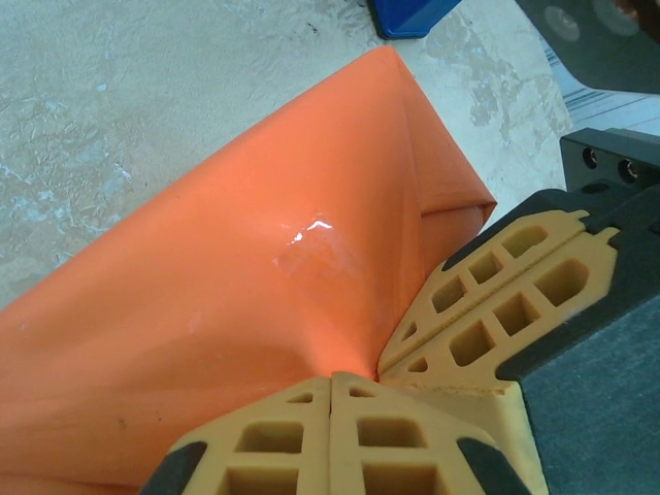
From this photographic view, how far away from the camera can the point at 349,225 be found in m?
0.099

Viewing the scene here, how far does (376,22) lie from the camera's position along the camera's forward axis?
0.346 metres

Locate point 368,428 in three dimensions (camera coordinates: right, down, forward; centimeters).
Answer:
(0.8, 3.3, 7.2)

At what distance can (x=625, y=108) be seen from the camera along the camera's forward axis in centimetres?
56.9

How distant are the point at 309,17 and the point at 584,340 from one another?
1.006ft

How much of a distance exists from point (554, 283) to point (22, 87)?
242 mm

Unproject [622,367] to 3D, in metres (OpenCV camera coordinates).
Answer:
(0.054, 0.022, 0.073)

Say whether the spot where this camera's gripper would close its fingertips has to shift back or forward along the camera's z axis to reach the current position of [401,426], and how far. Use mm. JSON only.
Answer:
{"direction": "back", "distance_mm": 22}

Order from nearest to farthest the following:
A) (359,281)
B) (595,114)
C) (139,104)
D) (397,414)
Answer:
(397,414) → (359,281) → (139,104) → (595,114)

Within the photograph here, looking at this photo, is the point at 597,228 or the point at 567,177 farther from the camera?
the point at 567,177

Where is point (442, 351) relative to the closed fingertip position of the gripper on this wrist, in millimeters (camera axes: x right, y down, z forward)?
(27, -9, 1)

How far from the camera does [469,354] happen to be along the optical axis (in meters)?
0.095

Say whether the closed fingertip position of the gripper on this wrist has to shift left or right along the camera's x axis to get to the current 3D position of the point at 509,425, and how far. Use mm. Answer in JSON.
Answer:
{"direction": "right", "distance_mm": 36}

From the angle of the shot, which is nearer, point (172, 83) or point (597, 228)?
point (597, 228)

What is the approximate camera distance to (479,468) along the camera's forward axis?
55mm

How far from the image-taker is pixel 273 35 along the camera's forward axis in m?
0.283

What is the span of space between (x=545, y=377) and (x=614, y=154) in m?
0.066

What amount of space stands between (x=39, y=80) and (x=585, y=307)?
0.811 ft

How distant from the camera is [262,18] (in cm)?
27.9

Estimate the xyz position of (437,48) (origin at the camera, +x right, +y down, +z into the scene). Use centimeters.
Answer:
(11.0, -19.2, 39.2)

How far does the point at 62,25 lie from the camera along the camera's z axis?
208 millimetres

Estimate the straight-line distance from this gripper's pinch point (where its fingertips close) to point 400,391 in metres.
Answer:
0.018

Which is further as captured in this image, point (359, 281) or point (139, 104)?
point (139, 104)

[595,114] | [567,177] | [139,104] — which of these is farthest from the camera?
[595,114]

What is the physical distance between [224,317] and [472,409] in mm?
56

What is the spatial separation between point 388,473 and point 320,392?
25 mm

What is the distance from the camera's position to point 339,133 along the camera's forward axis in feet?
0.334
